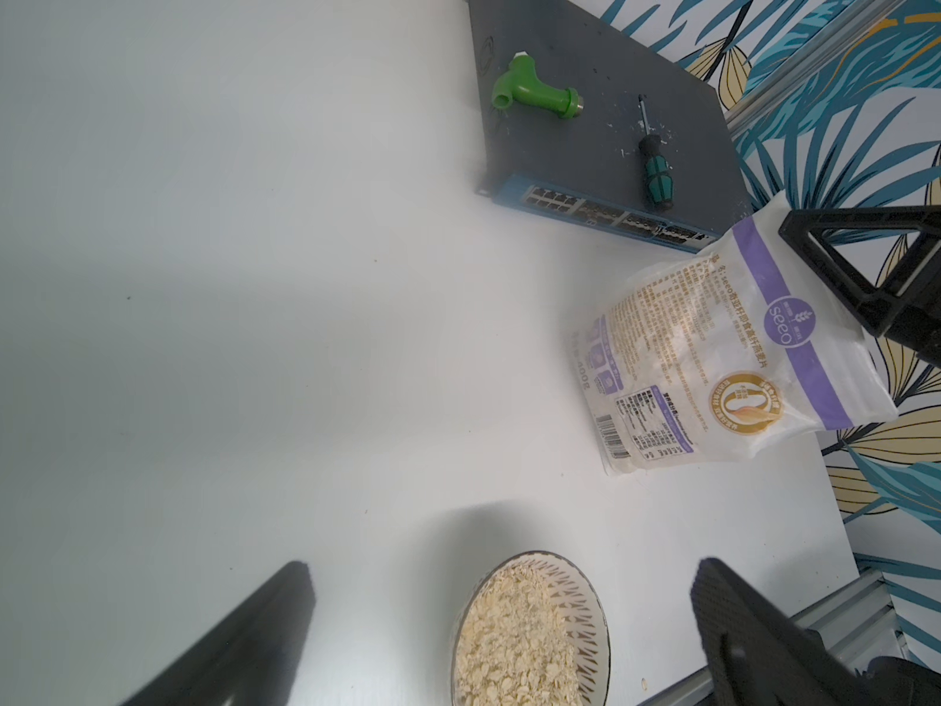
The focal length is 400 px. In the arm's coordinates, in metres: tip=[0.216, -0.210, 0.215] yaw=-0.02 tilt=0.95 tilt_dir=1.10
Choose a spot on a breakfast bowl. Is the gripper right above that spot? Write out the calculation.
Breakfast bowl: pixel (533, 636)
Spot straight below the gripper: (340, 534)
Gap right in the image ≈ 0.119 m
Gap up in the image ≈ -0.059 m
Image right, in the arm's axes = (cos(yaw), sin(yaw)) = (cos(-0.02), sin(-0.02)) = (1.000, -0.020)
Image up, in the arm's axes = (-sin(yaw), cos(yaw)) = (0.020, 1.000)
Move = gap right × image right + gap up × image up = 0.119 × (1.000, -0.020) + (-0.059) × (0.020, 1.000) = (0.118, -0.061) m
New position = tip + move = (0.216, -0.210) + (0.118, -0.061) = (0.334, -0.271) m
Length of the move = √(0.118² + (-0.061)²) = 0.133 m
Lined up (within 0.02 m)? 0.133 ≥ 0.02, so no
